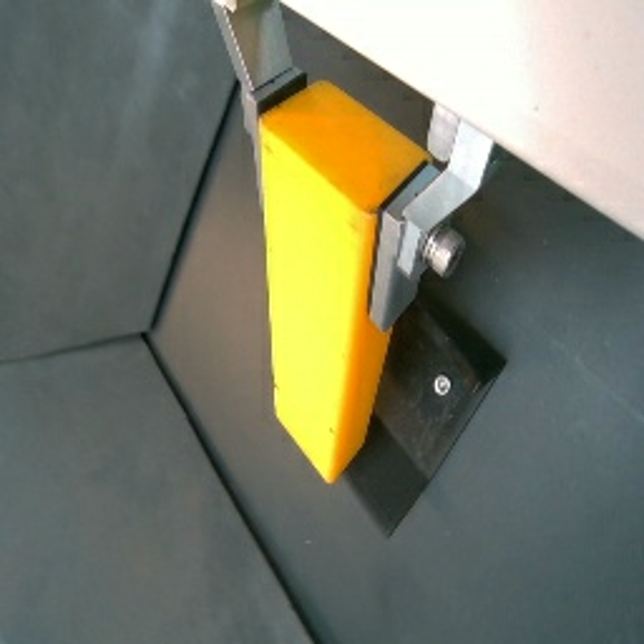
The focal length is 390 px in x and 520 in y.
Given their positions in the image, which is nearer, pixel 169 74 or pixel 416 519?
pixel 416 519

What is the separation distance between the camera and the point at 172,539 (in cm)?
35.2

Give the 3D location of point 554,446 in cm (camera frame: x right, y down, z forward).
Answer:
(13.9, 5.4, 22.6)

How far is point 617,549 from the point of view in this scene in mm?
211

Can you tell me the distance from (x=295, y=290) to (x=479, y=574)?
19.4 cm

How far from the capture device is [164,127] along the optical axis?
361mm

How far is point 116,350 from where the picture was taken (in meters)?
0.44

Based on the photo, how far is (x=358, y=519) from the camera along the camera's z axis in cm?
29.9

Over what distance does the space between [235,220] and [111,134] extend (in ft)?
0.42

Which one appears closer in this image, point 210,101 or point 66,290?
point 210,101

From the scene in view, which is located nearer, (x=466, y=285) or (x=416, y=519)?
(x=466, y=285)

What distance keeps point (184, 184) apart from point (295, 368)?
241mm

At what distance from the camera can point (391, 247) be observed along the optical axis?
0.370 ft

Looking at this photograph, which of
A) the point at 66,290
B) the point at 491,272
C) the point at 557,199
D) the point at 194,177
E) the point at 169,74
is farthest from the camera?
the point at 66,290

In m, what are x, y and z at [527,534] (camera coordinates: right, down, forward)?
(0.128, 0.096, 0.235)

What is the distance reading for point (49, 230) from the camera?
1.287 feet

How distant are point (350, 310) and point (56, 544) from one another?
1.192 feet

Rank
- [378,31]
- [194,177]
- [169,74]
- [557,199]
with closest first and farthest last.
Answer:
[378,31], [557,199], [169,74], [194,177]

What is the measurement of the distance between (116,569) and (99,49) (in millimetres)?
343

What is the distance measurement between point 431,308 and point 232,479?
23.7 centimetres

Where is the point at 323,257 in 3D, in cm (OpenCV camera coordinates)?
(0.3, -1.7, 13.8)

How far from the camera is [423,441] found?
0.851ft

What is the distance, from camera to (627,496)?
208mm
